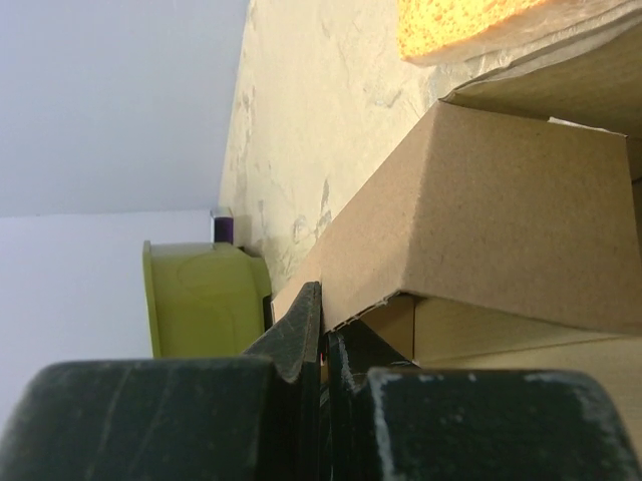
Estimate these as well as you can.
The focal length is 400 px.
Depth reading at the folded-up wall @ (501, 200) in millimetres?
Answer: approx. 80 mm
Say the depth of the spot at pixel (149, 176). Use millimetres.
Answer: approx. 829 mm
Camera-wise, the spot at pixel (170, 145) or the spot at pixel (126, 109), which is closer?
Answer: the spot at pixel (126, 109)
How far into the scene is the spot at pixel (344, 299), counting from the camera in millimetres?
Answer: approx. 105 mm
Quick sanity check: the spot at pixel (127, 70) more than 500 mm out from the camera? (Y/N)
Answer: Y
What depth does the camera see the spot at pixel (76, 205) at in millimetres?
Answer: approx. 843 mm
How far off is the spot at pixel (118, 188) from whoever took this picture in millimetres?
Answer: approx. 836 mm
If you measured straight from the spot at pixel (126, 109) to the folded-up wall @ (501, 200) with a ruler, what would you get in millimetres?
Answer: approx. 732 mm
